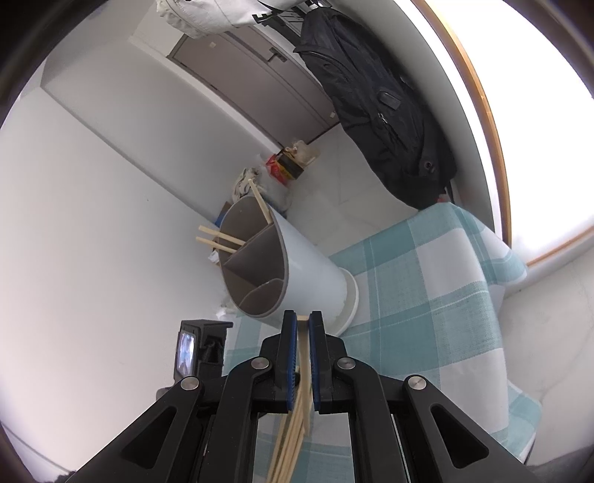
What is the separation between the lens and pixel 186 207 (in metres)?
1.301

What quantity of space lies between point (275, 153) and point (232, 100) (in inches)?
32.42

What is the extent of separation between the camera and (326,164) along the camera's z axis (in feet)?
5.538

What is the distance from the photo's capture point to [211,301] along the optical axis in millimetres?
1218

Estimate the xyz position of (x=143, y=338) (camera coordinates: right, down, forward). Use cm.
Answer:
(-76.2, 38.2, 84.6)

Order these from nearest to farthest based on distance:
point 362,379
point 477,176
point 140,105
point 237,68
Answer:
1. point 362,379
2. point 477,176
3. point 140,105
4. point 237,68

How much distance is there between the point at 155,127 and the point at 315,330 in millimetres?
1937

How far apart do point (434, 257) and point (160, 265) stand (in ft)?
4.050

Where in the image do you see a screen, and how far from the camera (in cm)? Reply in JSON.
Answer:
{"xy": [189, 353], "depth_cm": 17.9}

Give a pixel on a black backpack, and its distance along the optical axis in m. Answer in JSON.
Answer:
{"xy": [379, 112], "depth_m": 0.295}

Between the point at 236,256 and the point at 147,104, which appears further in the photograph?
the point at 147,104

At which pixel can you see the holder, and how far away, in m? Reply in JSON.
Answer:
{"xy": [308, 268], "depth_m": 0.230}

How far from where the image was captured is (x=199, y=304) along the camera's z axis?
115.6cm

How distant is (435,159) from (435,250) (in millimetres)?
204

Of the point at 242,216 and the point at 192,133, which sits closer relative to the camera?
the point at 242,216

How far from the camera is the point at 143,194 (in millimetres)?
1080

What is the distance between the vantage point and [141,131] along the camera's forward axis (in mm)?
1163

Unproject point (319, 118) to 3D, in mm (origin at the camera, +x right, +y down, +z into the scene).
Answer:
(162, -1494, 2127)

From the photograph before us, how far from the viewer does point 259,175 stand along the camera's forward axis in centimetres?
154.1

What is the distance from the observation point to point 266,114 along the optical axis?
2.123m
